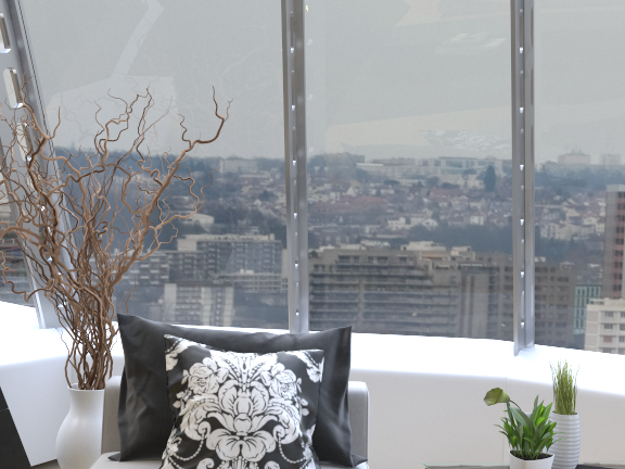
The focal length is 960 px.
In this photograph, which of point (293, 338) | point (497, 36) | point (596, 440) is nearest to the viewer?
point (293, 338)

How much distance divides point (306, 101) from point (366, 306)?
1.22m

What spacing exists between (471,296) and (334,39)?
161 cm

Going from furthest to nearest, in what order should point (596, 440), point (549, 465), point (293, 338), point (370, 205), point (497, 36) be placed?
1. point (370, 205)
2. point (497, 36)
3. point (596, 440)
4. point (293, 338)
5. point (549, 465)

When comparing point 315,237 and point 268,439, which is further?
point 315,237

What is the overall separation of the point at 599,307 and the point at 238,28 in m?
2.42

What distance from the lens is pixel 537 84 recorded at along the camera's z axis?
498 cm

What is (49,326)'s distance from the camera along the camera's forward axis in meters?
5.63

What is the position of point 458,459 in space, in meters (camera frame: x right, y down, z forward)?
(0.77, 1.18, 5.00)

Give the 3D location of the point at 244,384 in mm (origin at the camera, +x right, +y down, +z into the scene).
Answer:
(-257, 569, 3616)

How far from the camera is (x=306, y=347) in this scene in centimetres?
399

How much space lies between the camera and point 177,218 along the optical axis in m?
5.56

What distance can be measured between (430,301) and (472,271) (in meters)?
0.30

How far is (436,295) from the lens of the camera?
17.9 feet

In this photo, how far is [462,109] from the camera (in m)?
5.12

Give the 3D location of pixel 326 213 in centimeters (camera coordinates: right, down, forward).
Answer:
(8, -12, 541)

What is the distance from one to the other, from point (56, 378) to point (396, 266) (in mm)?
1988

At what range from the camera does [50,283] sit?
4.19m

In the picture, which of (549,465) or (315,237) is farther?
(315,237)

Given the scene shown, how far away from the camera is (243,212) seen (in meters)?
5.49

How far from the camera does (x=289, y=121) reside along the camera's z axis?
4996mm

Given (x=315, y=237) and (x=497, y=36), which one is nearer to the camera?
(x=497, y=36)

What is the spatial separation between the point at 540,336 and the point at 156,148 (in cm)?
240
